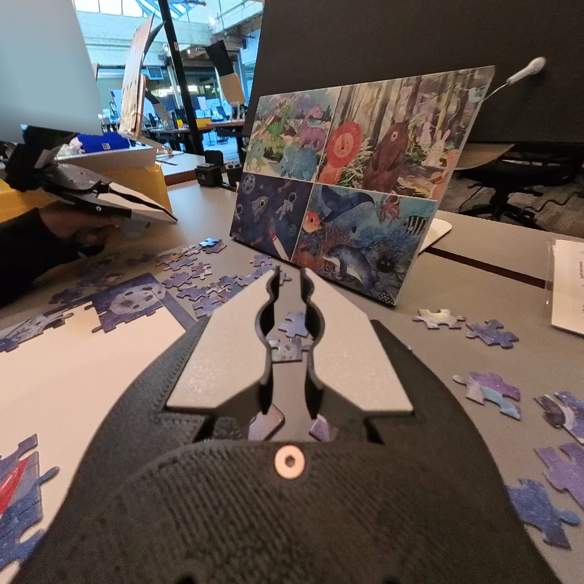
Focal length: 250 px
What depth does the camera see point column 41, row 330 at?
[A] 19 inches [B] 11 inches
[B]
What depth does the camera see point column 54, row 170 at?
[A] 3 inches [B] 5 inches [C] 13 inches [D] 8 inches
[C]
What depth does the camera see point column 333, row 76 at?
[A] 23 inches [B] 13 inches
[B]
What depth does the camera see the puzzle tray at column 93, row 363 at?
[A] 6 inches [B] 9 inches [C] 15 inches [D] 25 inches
[B]
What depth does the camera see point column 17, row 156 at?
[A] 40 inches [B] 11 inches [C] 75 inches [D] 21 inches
[B]
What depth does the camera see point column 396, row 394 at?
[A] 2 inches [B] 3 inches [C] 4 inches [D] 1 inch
[B]
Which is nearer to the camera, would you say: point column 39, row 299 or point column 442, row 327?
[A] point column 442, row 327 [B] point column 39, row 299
[A]
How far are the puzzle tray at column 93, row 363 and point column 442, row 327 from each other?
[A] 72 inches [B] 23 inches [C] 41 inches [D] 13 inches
[D]
